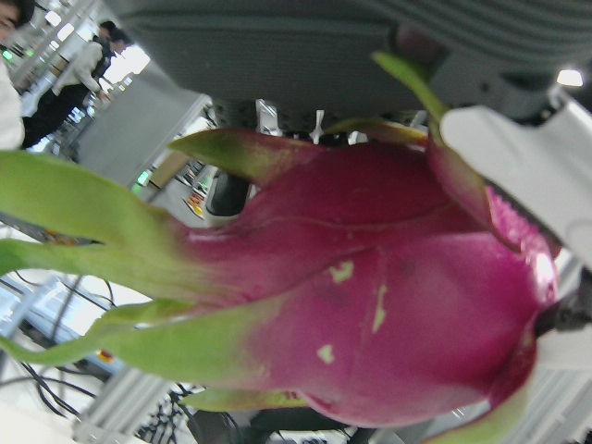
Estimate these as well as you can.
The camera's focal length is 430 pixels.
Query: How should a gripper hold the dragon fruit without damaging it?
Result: Grip it gently around its thick middle, avoiding the floppy leaf-like tips.
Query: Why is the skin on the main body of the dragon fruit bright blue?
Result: It isn't blue; the skin on its main body is pinkish-red.
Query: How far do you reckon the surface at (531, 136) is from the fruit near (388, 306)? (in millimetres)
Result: 41mm.
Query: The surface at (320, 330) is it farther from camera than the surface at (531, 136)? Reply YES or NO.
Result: YES.
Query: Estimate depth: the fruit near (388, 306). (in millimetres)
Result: 88mm.
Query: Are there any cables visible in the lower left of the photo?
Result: Yes, dark cables.
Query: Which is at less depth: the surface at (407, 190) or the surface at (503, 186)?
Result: The surface at (503, 186).
